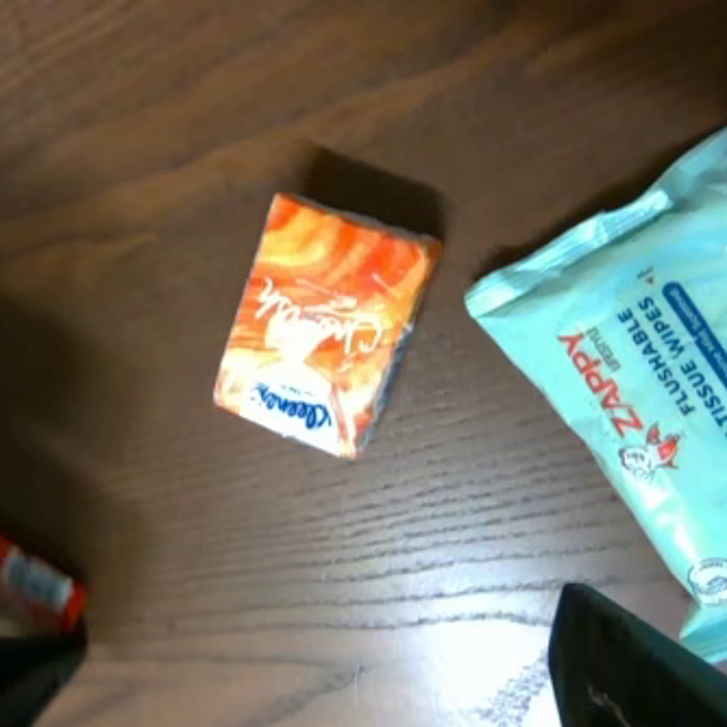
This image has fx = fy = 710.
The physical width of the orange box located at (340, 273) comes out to 5.1 cm.
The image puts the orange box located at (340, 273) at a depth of 21.3 cm.
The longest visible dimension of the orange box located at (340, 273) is 7.3 cm.
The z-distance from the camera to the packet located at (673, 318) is 18.9 cm.
